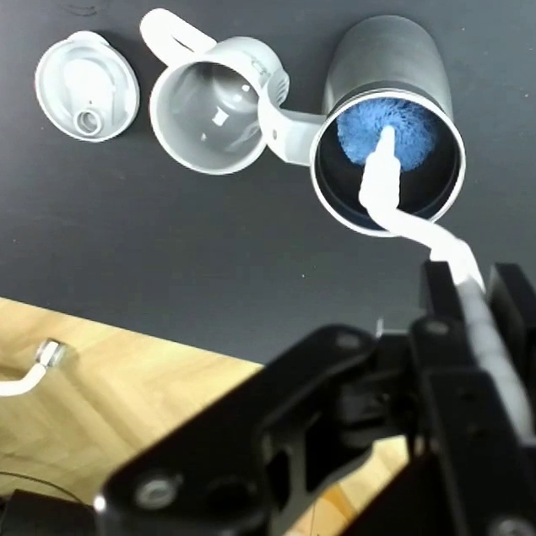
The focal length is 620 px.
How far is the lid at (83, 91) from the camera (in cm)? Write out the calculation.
Physical size ≈ 8.7 cm
Opposite edges: (53, 122), (120, 55)
Size in the image = √((120 − 53)² + (122 − 55)²) = 95 px
Depth = focal length × physical size / size in the image = 620 × 8.7 / 95 = 56.8 cm
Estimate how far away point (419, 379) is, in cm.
10.8
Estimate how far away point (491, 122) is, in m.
0.558
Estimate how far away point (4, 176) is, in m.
0.595
